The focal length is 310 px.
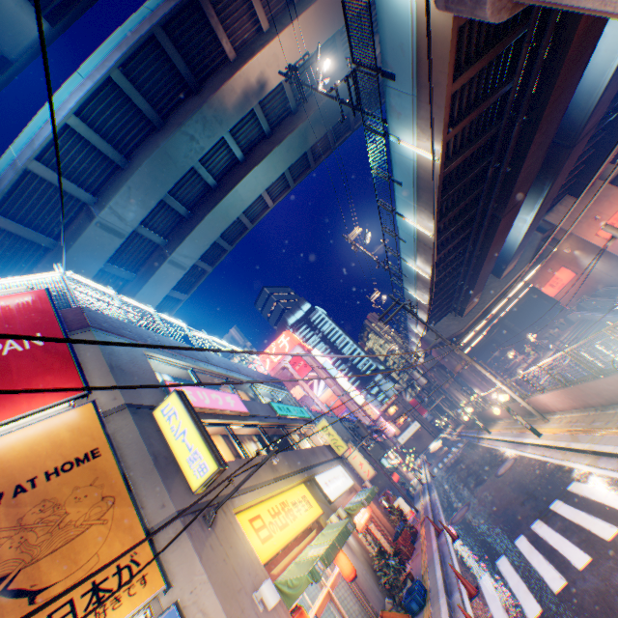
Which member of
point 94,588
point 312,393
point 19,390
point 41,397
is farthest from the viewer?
point 312,393

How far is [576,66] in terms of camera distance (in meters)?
10.3

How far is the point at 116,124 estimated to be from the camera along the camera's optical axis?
1720 centimetres

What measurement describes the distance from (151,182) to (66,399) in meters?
15.4

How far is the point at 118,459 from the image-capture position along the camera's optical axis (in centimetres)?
678

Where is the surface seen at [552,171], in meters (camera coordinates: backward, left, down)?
(-18.33, -14.46, -8.16)

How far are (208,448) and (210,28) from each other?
21560 mm

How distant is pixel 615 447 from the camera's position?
8.28 meters

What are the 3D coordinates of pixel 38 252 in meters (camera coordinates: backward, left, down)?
(-18.62, 16.33, -3.40)

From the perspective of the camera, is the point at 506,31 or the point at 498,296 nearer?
the point at 506,31

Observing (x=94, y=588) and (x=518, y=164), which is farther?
(x=518, y=164)

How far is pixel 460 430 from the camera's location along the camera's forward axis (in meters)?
40.5

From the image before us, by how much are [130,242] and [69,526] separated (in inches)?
791

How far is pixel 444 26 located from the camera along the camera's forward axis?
7.75m

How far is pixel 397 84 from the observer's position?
10234 millimetres

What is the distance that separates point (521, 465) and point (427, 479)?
21123 millimetres

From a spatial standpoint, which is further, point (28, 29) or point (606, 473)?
point (28, 29)

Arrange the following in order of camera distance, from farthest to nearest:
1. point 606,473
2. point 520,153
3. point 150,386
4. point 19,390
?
point 520,153, point 606,473, point 150,386, point 19,390

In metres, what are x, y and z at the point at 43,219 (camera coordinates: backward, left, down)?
(-17.83, 15.29, -5.15)

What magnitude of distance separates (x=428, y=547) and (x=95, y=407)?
15.1 m

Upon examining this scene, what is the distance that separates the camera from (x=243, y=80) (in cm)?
1834

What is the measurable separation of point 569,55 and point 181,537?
1652 cm

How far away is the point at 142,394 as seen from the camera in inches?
344
